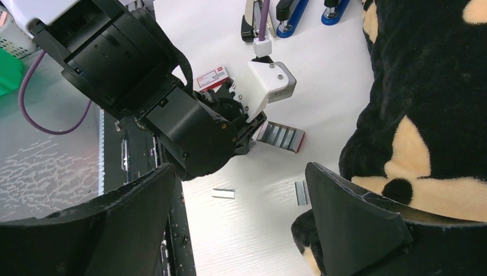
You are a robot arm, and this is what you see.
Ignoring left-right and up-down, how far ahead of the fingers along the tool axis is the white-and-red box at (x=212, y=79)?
around 33.0cm
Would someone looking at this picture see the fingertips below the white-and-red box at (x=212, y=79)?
yes
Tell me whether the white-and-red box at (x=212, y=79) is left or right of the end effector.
left
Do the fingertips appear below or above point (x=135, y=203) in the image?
above
